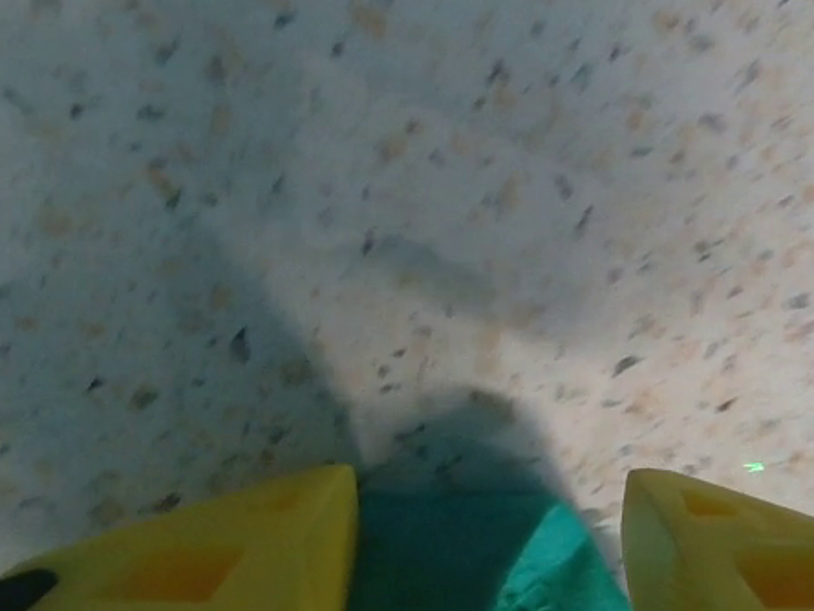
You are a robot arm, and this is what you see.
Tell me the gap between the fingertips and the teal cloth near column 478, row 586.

About 1.0 centimeters.

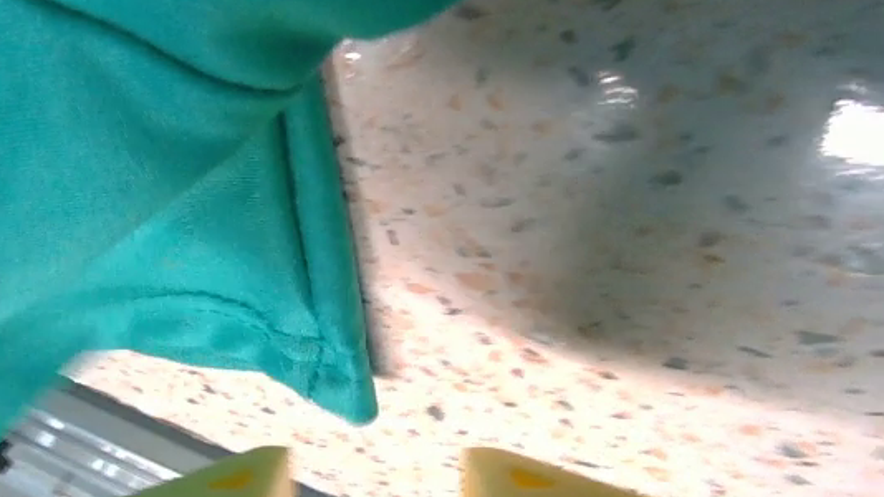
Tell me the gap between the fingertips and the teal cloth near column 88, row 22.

About 7.2 centimeters.

